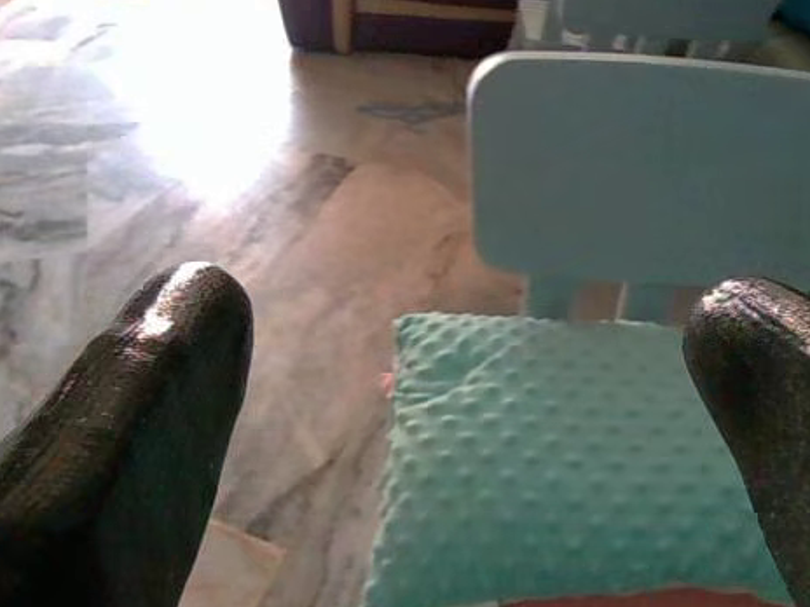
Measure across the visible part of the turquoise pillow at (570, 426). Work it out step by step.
Actual size ≈ 21.3 cm
Opposite edges: (567, 323), (577, 595)
Size in pixels = sqrt((577 - 567)^2 + (595 - 323)^2) = 272 px
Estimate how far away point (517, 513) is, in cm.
46.2
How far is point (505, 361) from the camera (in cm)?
55.0
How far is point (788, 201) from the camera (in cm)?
60.0
